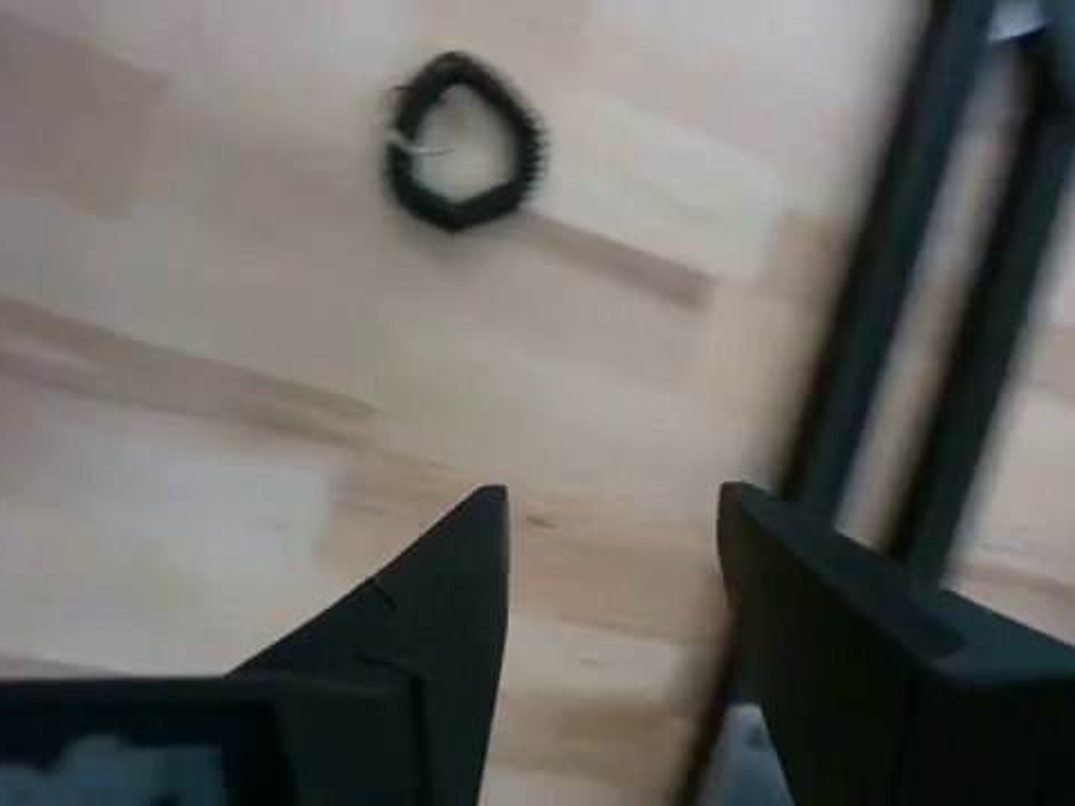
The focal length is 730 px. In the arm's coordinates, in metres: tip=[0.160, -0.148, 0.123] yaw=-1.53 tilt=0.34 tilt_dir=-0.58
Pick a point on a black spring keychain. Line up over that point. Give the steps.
Black spring keychain: at (455, 70)
Spot straight below the gripper: (506, 417)
Gap right in the image ≈ -0.017 m
Gap up in the image ≈ 0.109 m
Image right, in the arm's axes = (cos(yaw), sin(yaw)) = (cos(-1.53), sin(-1.53)) = (0.041, -0.999)
Image up, in the arm's axes = (-sin(yaw), cos(yaw)) = (0.999, 0.041)
Move = gap right × image right + gap up × image up = -0.017 × (0.041, -0.999) + 0.109 × (0.999, 0.041) = (0.108, 0.021) m
New position = tip + move = (0.160, -0.148) + (0.108, 0.021) = (0.268, -0.127) m
Length of the move = √(0.108² + 0.021²) = 0.110 m
Lined up before moving (within 0.02 m)? 0.110 ≥ 0.02, so no
